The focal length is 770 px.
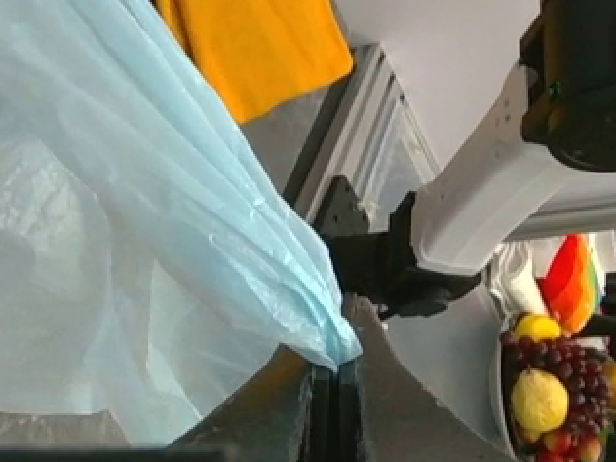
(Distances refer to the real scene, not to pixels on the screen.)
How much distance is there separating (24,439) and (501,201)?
30.6 centimetres

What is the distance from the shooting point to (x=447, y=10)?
803mm

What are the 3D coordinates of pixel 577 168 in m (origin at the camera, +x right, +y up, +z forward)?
(0.140, 0.032, 0.390)

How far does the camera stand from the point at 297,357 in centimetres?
11.1

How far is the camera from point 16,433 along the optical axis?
0.40m

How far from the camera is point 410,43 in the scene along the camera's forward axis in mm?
845

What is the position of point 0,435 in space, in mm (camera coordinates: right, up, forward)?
(-154, -103, 391)

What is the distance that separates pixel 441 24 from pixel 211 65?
1.150 feet

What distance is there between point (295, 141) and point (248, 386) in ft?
1.92

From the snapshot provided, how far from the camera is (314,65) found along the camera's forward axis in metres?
0.69

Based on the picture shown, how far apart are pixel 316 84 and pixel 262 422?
62.3cm

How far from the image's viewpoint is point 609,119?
347mm

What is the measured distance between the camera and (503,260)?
1077 millimetres

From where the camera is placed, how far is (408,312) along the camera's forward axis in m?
0.63

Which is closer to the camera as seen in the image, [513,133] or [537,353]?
[513,133]

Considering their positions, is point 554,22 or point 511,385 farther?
point 511,385

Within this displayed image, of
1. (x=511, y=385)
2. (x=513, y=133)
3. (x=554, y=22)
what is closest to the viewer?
(x=554, y=22)

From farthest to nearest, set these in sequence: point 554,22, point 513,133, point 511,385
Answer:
1. point 511,385
2. point 513,133
3. point 554,22

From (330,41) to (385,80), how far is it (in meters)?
0.16

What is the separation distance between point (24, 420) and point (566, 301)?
897 millimetres

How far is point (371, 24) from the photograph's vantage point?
0.84 m

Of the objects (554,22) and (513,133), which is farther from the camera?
(513,133)

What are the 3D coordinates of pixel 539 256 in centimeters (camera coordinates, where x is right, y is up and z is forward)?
(34.5, -3.8, 112.8)
